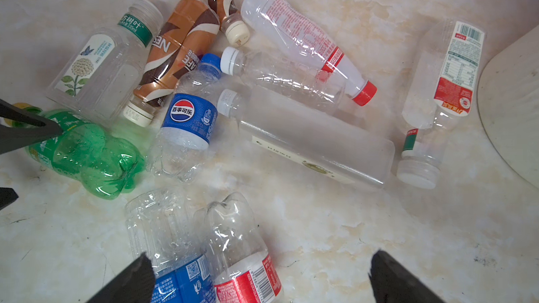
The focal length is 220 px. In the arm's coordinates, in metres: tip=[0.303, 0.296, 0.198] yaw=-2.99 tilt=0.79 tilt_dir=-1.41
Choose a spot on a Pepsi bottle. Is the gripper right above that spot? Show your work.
Pepsi bottle: at (180, 145)
Going straight down, the gripper lands at: (260, 233)
Gap right in the image ≈ -0.086 m
Gap up in the image ≈ 0.087 m
Image right, in the arm's axes = (cos(yaw), sin(yaw)) = (cos(-2.99), sin(-2.99)) = (-0.989, -0.151)
Image up, in the arm's axes = (-sin(yaw), cos(yaw)) = (0.151, -0.989)
Move = gap right × image right + gap up × image up = -0.086 × (-0.989, -0.151) + 0.087 × (0.151, -0.989) = (0.098, -0.073) m
New position = tip + move = (0.303, 0.296) + (0.098, -0.073) = (0.401, 0.223) m
Distance to move = √(0.098² + (-0.073)²) = 0.122 m
Lined up (within 0.02 m)? 0.122 ≥ 0.02, so no
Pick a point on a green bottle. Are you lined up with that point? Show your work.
Green bottle: at (97, 158)
Going straight down, the gripper lands at: (260, 233)
Gap right in the image ≈ -0.171 m
Gap up in the image ≈ 0.073 m
Image right, in the arm's axes = (cos(yaw), sin(yaw)) = (cos(-2.99), sin(-2.99)) = (-0.989, -0.151)
Image up, in the arm's axes = (-sin(yaw), cos(yaw)) = (0.151, -0.989)
Move = gap right × image right + gap up × image up = -0.171 × (-0.989, -0.151) + 0.073 × (0.151, -0.989) = (0.180, -0.046) m
New position = tip + move = (0.303, 0.296) + (0.180, -0.046) = (0.483, 0.250) m
Distance to move = √(0.180² + (-0.046)²) = 0.186 m
Lined up (within 0.02 m)? 0.186 ≥ 0.02, so no
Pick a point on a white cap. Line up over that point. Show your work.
White cap: at (418, 174)
Going straight down, the gripper lands at: (260, 233)
Gap right in the image ≈ 0.178 m
Gap up in the image ≈ 0.059 m
Image right, in the arm's axes = (cos(yaw), sin(yaw)) = (cos(-2.99), sin(-2.99)) = (-0.989, -0.151)
Image up, in the arm's axes = (-sin(yaw), cos(yaw)) = (0.151, -0.989)
Move = gap right × image right + gap up × image up = 0.178 × (-0.989, -0.151) + 0.059 × (0.151, -0.989) = (-0.167, -0.085) m
New position = tip + move = (0.303, 0.296) + (-0.167, -0.085) = (0.136, 0.211) m
Distance to move = √((-0.167)² + (-0.085)²) = 0.187 m
Lined up already (within 0.02 m)? 0.187 ≥ 0.02, so no
